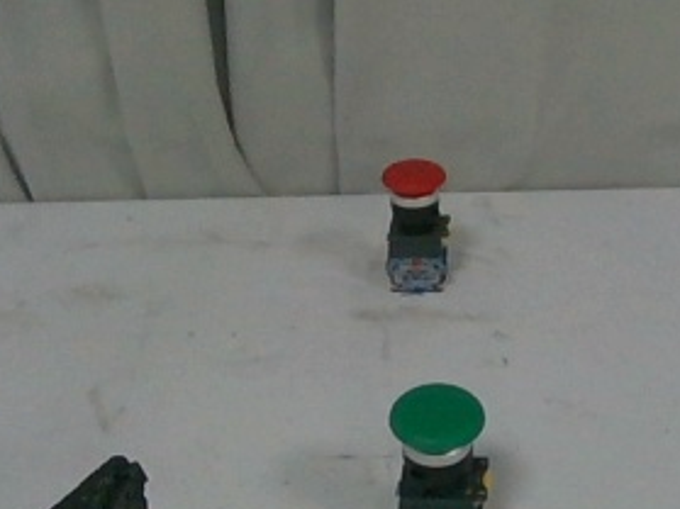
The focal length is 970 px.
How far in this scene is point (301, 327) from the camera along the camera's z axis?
0.57 meters

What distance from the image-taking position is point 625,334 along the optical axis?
54.3 centimetres

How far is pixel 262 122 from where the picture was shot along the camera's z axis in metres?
0.67

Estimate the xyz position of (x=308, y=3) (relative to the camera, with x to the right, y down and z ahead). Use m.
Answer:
(-0.019, -0.158, 0.612)

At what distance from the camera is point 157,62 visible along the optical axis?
2.095 feet

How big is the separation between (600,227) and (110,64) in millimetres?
343

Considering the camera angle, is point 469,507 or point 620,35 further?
point 620,35

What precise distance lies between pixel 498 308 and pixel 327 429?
0.457ft

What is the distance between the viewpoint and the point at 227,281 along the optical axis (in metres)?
0.62

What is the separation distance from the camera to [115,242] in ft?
2.22

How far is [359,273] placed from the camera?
2.034 feet

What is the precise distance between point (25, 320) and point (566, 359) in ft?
1.06

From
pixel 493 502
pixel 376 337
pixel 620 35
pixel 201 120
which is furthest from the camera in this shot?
pixel 201 120

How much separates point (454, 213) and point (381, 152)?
66 mm

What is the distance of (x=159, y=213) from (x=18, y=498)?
0.28 metres

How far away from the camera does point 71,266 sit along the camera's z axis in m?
0.65

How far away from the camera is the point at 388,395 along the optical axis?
0.51 metres

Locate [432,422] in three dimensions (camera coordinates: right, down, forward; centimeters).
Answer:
(3.6, 6.6, 37.8)

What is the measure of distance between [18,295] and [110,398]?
135 millimetres

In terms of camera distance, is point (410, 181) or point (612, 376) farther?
point (410, 181)

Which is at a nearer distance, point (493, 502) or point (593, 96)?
point (493, 502)

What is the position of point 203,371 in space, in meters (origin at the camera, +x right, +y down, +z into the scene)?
(-0.075, 0.065, 0.547)

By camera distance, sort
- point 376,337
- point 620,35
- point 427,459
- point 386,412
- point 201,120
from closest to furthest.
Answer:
point 427,459 < point 386,412 < point 376,337 < point 620,35 < point 201,120
